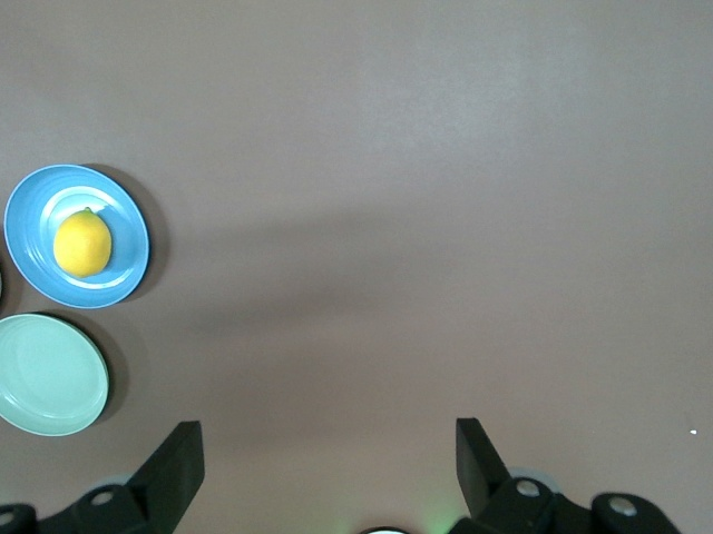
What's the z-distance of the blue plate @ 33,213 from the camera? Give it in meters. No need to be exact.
I'd estimate 0.58m.
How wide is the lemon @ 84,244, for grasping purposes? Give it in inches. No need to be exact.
It's about 3in across.
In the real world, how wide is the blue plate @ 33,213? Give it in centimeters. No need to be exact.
roughly 20cm
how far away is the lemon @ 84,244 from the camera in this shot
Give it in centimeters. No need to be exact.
Depth: 54cm.
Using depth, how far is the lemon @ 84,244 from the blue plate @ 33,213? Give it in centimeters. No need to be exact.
Around 11cm, point to point.
